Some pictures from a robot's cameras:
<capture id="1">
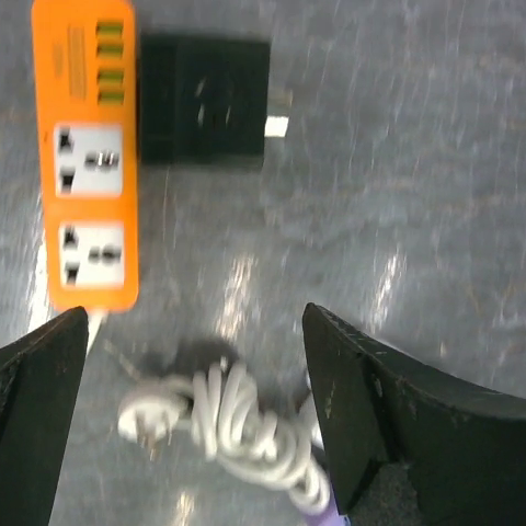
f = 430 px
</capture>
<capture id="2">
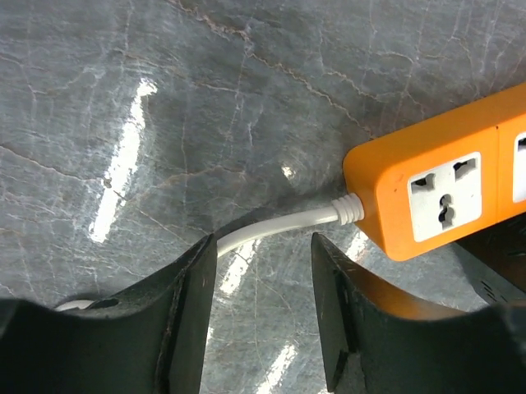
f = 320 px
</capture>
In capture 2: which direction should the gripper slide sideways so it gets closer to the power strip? right
